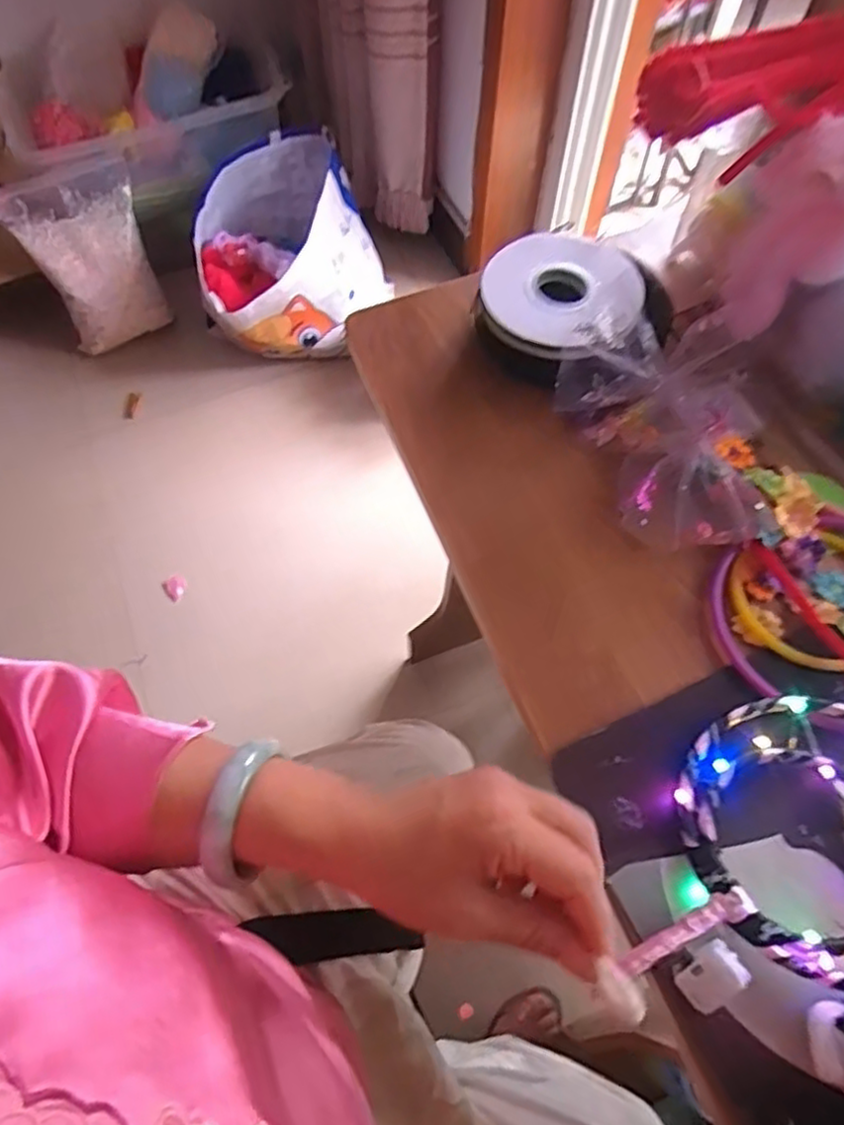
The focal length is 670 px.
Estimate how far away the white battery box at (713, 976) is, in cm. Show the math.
Opposite edges: (685, 998), (737, 955)
Actual size ≈ 3.0 cm
Apparent size = √((737 − 685)² + (998 − 955)²) = 67 px
Depth = focal length × actual size ÷ apparent size = 670 × 3.0 ÷ 67 = 30.0 cm
